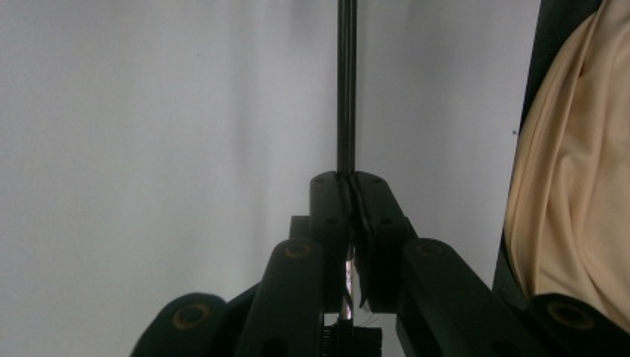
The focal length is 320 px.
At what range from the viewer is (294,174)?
16.2cm

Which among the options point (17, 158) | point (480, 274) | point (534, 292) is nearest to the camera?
point (17, 158)

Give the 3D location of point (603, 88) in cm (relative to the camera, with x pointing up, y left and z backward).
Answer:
(5.8, -18.8, -20.7)

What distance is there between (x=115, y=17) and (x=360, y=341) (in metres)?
0.173

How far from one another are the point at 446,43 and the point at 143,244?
0.184 metres

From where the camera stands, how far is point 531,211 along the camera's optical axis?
226 millimetres

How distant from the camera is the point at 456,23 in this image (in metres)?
0.169

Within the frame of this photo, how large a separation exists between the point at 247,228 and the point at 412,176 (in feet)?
0.291

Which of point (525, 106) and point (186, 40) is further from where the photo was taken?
point (525, 106)

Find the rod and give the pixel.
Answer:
(345,82)

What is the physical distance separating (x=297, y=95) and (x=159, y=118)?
0.222 ft

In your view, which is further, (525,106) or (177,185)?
(525,106)

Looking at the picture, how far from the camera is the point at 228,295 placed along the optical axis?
15.9 centimetres

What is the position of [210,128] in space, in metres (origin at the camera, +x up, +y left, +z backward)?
(0.024, 0.051, -0.157)

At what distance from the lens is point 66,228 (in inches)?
5.91

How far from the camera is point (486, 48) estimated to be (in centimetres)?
17.1

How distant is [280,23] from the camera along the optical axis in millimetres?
160

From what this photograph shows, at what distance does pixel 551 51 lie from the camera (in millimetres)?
239
